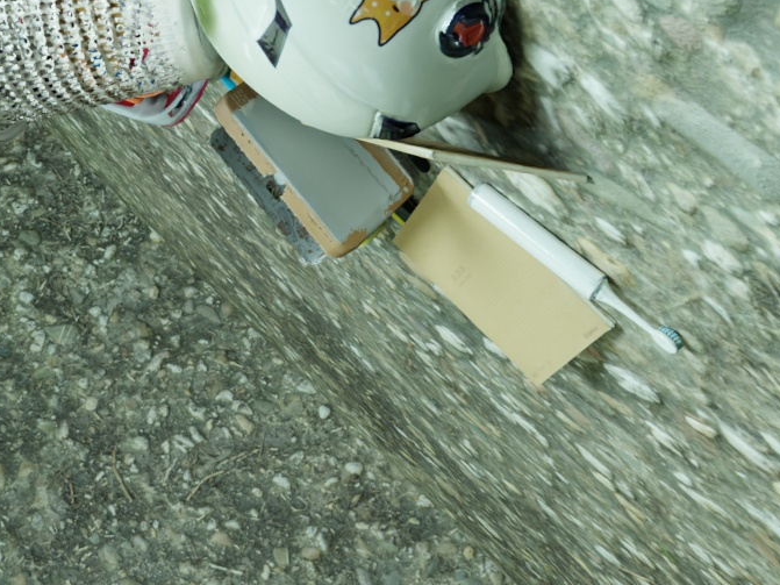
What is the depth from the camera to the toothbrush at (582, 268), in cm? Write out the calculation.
Opposite edges: (472, 189), (676, 352)
Physical size across the view ≈ 22.6 cm
Size in the image = √((676 − 472)² + (352 − 189)²) = 261 px
Focal length ≈ 1070 px
Distance from the camera = focal length × physical size ÷ size in the image = 1070 × 22.6 ÷ 261 = 92.7 cm
